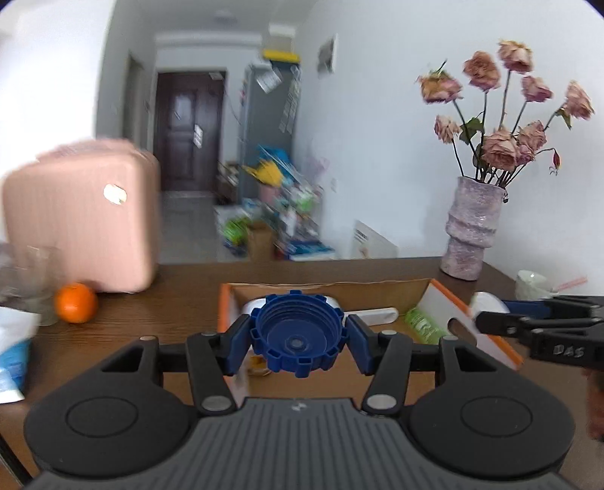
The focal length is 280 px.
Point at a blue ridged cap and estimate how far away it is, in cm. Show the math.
Pixel: (298, 334)
Opposite edges: (251, 340), (345, 328)
Span in the image = sqrt((345 - 251)**2 + (340 - 328)**2) = 95 px
Physical span ~ 4.4 cm
Distance = focal length * physical span / span in the image = 280 * 4.4 / 95 = 13.0 cm
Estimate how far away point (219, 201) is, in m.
4.010
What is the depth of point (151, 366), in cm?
7.3
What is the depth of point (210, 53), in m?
3.492
